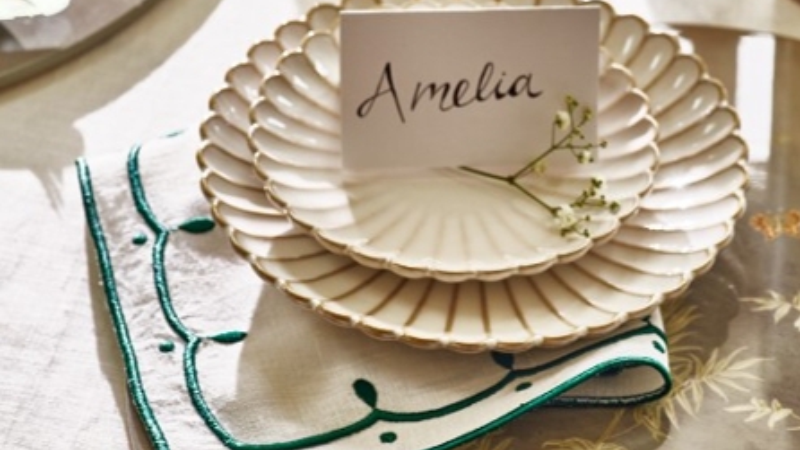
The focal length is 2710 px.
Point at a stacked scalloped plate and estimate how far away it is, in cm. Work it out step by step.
Pixel: (472, 230)
Edge pixels: (203, 181), (741, 198)
Size in pixels = sqrt((741 - 203)**2 + (198 - 181)**2) = 538 px
True size ~ 18.9 cm
Depth = focal length * true size / size in pixels = 2710 * 18.9 / 538 = 95.2 cm
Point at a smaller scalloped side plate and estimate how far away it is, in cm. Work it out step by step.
Pixel: (442, 198)
Edge pixels: (255, 158), (635, 208)
Size in pixels = sqrt((635 - 255)**2 + (208 - 158)**2) = 383 px
True size ~ 13.6 cm
Depth = focal length * true size / size in pixels = 2710 * 13.6 / 383 = 96.2 cm
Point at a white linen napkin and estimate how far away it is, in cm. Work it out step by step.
Pixel: (298, 364)
Edge pixels: (110, 300), (664, 391)
Size in pixels = sqrt((664 - 110)**2 + (391 - 300)**2) = 561 px
True size ~ 19.2 cm
Depth = focal length * true size / size in pixels = 2710 * 19.2 / 561 = 92.7 cm
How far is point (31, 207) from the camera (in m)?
1.02
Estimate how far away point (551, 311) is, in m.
0.93
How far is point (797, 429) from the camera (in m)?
0.92
